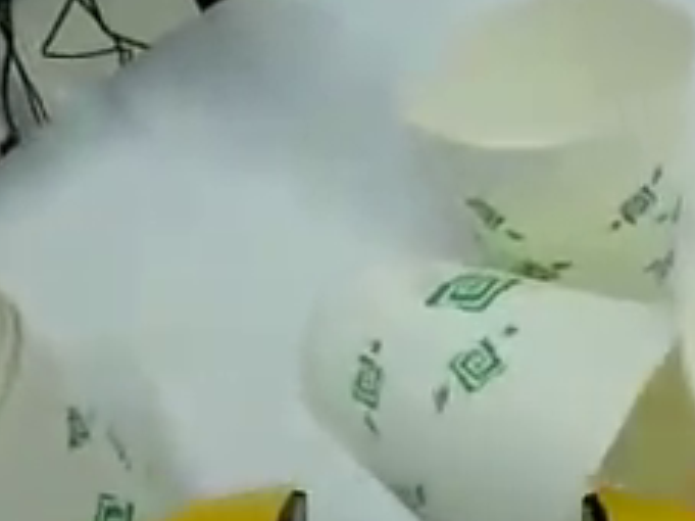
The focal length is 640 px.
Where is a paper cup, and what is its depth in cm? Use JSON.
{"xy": [546, 117], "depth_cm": 13.9}
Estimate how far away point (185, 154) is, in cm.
33.8
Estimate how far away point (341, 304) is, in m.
0.151
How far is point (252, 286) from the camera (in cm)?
24.1
